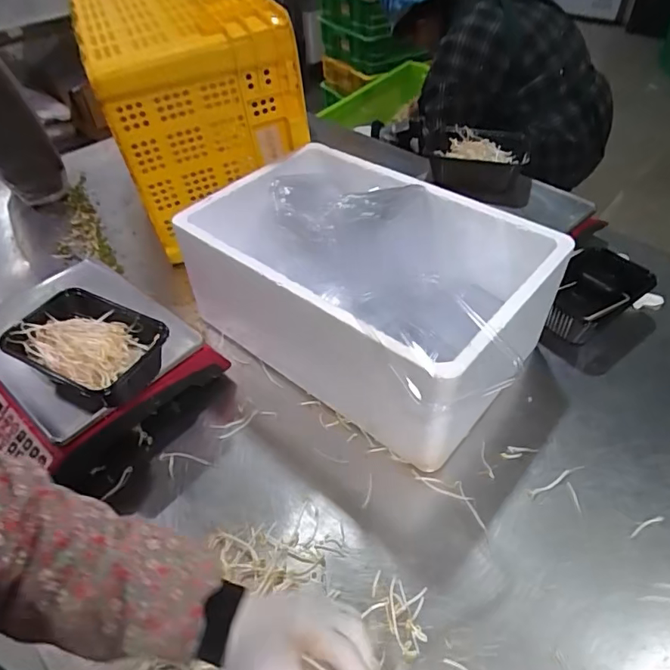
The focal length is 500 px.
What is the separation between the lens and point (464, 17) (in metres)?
1.23

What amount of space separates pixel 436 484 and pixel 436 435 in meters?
0.09

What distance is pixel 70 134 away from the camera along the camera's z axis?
248.6 centimetres

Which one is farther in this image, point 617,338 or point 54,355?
point 617,338

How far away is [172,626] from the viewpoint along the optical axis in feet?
1.25

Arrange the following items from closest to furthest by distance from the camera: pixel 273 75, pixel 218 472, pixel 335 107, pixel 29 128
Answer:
pixel 218 472, pixel 273 75, pixel 29 128, pixel 335 107

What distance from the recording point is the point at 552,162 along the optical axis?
4.284 ft

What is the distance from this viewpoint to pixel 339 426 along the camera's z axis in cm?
70.0

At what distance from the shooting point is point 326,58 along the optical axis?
2.08 meters

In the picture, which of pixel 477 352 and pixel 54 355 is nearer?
pixel 477 352

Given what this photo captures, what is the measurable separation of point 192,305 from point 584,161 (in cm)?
123.7

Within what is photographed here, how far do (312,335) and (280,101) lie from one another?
427mm

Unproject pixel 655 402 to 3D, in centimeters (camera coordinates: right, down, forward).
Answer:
(46.4, 9.8, 72.3)

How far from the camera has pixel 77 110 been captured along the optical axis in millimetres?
2420

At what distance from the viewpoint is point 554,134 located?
129.3cm

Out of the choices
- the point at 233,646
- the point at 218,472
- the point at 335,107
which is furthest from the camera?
the point at 335,107

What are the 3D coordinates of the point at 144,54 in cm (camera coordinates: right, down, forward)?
(-27.6, -40.7, 72.2)

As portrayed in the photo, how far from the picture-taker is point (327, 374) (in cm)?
68.6

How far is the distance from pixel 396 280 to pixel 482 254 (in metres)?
0.14

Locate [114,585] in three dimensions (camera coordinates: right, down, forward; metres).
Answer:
(-0.168, 0.191, 0.380)

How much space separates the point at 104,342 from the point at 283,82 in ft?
1.64

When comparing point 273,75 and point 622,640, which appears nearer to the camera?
point 622,640

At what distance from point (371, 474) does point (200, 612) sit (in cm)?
30.2
